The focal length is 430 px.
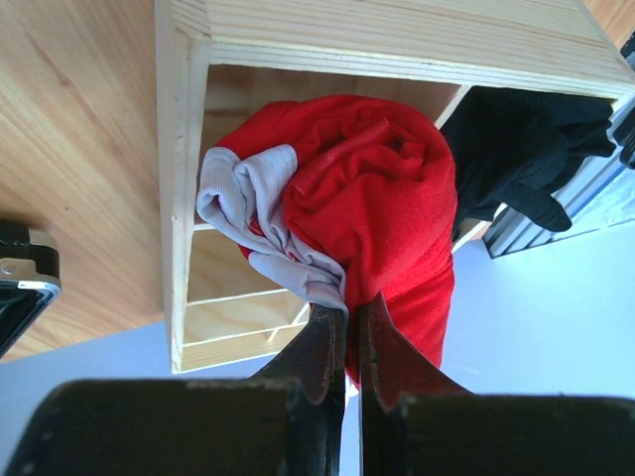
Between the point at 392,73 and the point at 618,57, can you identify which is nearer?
the point at 392,73

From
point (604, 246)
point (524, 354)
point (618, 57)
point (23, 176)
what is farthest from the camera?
point (604, 246)

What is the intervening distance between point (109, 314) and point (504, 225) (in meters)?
0.375

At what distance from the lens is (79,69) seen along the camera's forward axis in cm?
15.3

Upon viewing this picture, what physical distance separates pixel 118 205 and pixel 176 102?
0.137m

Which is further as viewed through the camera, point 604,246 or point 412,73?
point 604,246

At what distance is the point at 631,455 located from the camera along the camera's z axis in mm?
29

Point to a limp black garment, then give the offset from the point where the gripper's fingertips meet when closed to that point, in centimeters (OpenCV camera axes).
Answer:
[516,149], offset (5.2, -4.8, -1.5)

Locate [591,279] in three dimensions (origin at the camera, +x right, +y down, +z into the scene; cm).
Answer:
(31.4, 4.7, 46.1)

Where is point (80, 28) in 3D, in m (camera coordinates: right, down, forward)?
(-0.073, -0.065, 0.140)

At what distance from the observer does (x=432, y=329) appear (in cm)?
13.7

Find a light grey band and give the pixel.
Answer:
(269,186)

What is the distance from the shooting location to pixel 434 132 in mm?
123

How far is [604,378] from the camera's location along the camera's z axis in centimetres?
41.5

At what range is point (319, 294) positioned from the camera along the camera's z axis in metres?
0.117

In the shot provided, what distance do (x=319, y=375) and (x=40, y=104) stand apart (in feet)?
0.490

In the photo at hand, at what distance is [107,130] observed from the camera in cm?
18.0

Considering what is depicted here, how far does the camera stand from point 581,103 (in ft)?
0.457

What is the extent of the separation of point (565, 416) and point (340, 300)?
0.284ft
